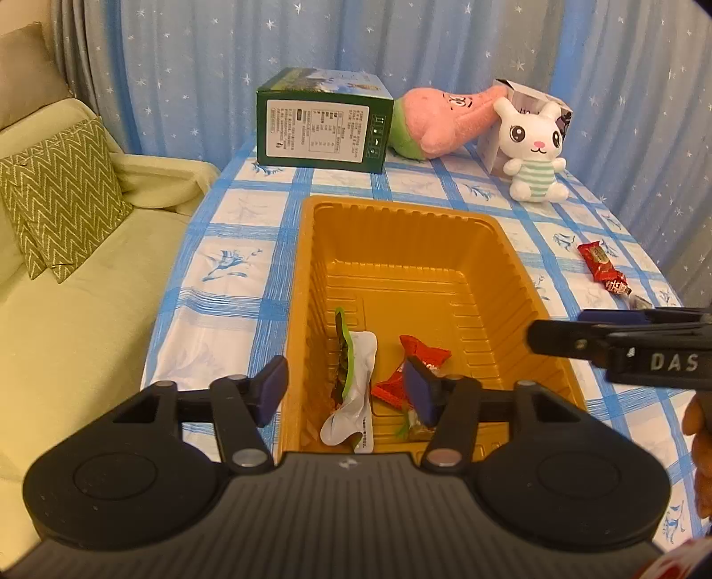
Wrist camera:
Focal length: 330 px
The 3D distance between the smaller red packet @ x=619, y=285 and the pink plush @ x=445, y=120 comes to 0.39 meters.
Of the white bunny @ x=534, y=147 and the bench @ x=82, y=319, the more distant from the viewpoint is the bench.
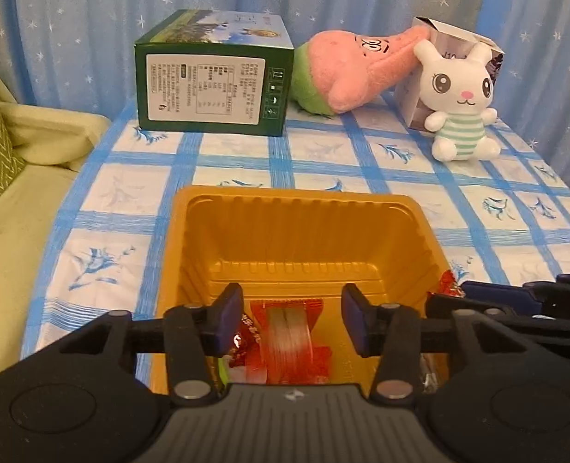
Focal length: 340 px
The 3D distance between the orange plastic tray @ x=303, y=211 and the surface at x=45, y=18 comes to 1.05 meters.
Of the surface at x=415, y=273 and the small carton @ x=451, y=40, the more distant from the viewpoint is the small carton @ x=451, y=40.
